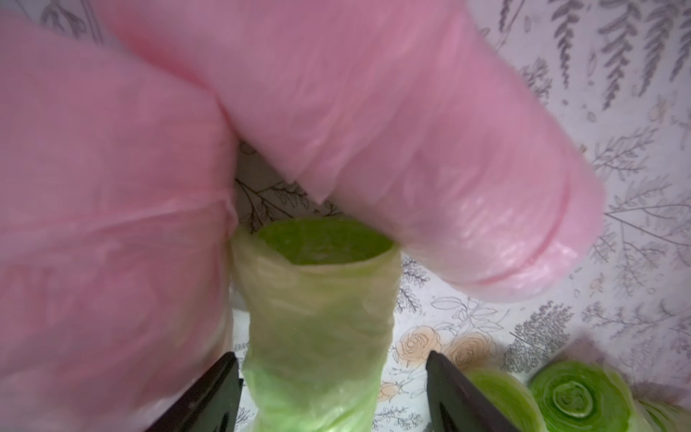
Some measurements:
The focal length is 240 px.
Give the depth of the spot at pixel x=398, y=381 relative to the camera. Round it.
Somewhere near 6 in.

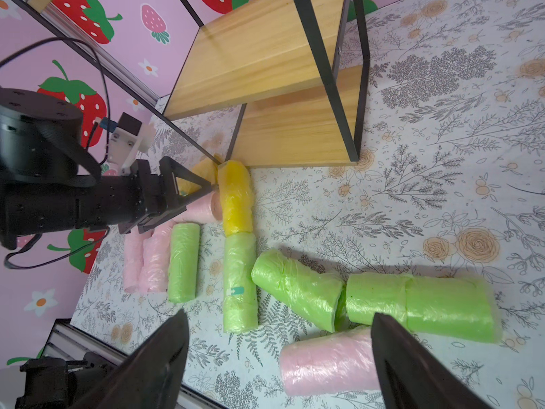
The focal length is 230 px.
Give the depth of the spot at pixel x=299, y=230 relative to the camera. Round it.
Somewhere near 15 in.

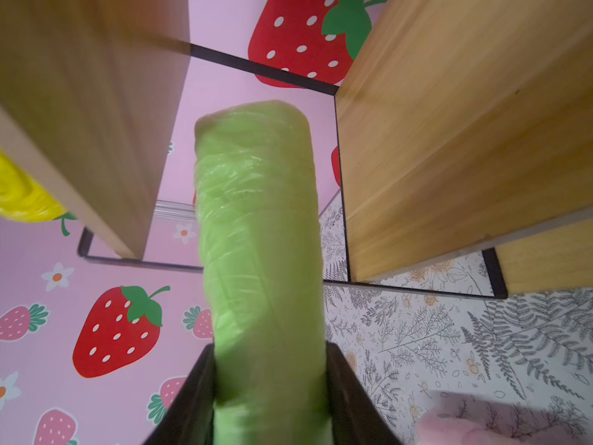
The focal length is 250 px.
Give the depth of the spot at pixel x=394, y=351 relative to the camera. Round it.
Somewhere near 16 in.

